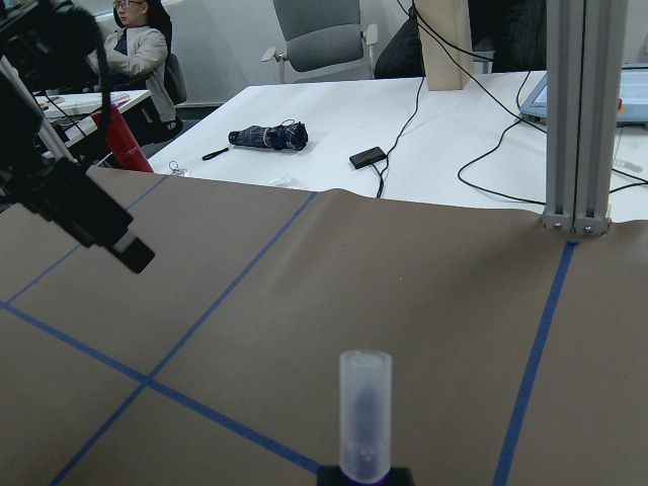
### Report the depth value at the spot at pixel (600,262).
51.2 cm

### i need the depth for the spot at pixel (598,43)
41.6 cm

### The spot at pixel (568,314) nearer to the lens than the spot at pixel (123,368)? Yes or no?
Yes

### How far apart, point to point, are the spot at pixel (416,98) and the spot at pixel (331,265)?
74.9 cm

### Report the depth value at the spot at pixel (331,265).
63.5 cm

